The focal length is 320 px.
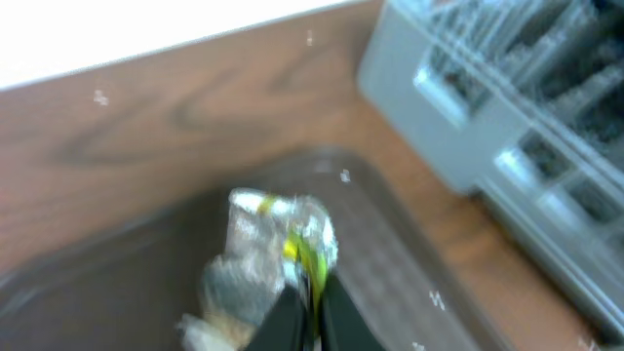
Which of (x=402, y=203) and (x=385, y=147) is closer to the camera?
(x=402, y=203)

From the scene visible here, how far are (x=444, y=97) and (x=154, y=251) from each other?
25.7 cm

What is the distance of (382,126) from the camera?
32.4 centimetres

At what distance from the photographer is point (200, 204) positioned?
0.822 ft

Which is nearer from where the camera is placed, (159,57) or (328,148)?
(328,148)

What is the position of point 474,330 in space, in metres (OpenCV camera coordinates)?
(0.117, 0.113, 0.230)

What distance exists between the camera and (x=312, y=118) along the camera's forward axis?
31.7 centimetres

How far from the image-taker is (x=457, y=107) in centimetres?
25.7

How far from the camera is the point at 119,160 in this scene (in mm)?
265

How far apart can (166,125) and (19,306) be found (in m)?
0.166

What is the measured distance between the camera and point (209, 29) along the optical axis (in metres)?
0.354

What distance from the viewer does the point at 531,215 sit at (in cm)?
23.6

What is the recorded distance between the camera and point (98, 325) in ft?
0.661

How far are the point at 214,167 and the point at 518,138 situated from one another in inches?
9.35

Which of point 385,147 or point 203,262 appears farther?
point 385,147

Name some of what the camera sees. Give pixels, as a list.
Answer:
- wrapper (278, 239)

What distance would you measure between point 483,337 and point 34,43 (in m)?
0.442

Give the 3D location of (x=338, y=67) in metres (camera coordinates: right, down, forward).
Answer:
(0.028, -0.123, 0.360)
